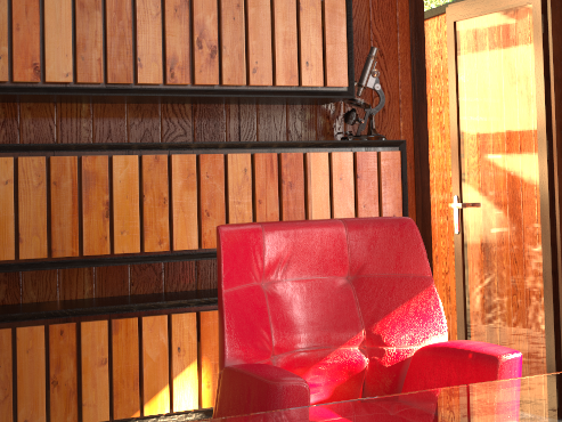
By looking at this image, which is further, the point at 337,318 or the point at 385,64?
the point at 385,64

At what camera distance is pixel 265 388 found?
210 centimetres

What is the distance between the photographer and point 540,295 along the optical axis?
4378 mm

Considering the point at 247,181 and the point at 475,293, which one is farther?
the point at 475,293

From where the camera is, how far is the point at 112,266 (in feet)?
11.8

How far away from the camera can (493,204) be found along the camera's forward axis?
4.62m

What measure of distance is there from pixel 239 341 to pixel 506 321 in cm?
243

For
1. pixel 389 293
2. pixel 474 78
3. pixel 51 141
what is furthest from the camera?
pixel 474 78

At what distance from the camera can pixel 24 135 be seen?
349cm

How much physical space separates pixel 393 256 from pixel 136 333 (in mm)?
1010

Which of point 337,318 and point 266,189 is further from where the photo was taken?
point 266,189

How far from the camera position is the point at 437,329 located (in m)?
2.59

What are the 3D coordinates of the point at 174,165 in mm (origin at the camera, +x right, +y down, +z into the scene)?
(-341, -148, 3338)

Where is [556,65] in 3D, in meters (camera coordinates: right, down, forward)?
(1.18, -0.62, 4.22)

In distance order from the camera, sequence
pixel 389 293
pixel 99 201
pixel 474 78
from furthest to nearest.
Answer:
1. pixel 474 78
2. pixel 99 201
3. pixel 389 293

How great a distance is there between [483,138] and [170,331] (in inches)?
77.3

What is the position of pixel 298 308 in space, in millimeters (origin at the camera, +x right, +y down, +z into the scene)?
(47, 254, 2685)

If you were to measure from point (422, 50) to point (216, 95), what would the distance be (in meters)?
1.01

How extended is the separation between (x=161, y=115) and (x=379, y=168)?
2.62 feet

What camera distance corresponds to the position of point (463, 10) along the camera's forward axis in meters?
4.72

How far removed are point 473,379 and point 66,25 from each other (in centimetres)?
172

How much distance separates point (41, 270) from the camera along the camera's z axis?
352cm

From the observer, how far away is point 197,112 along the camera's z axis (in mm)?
3692
